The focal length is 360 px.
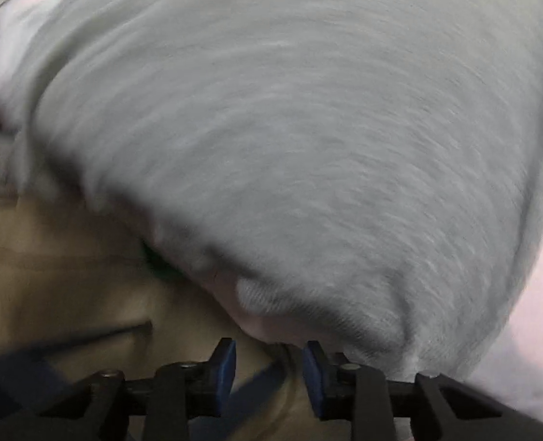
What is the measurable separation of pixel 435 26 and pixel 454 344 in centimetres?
15.5

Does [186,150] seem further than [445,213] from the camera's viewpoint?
Yes

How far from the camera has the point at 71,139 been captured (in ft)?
0.622

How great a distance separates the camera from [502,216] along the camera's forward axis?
0.132 m

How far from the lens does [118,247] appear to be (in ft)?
2.356

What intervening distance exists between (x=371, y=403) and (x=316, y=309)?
7.7 cm

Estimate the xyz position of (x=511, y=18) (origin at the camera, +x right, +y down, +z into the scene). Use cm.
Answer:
(13.6, -12.2, 15.1)

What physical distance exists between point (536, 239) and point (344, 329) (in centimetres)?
9.5

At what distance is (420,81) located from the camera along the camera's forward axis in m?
0.151

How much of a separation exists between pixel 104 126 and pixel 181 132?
2.01 inches

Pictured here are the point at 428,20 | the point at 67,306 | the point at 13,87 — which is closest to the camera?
the point at 428,20

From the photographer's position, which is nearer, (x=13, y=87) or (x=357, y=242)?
(x=357, y=242)

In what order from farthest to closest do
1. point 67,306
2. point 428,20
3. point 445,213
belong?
point 67,306 > point 428,20 > point 445,213

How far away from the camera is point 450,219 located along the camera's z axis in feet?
0.449

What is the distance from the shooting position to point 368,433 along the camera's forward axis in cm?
5.8

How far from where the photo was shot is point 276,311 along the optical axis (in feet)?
0.520

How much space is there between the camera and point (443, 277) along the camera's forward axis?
5.24 inches

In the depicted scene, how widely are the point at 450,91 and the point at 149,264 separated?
64.7cm

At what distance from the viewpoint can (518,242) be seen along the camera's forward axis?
12.8cm

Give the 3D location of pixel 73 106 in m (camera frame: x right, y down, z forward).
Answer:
(-0.117, -0.071, 0.187)

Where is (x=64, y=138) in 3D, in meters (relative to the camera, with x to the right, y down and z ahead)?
(-0.125, -0.053, 0.192)

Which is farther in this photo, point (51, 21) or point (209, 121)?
point (51, 21)

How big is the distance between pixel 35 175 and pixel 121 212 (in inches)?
3.65
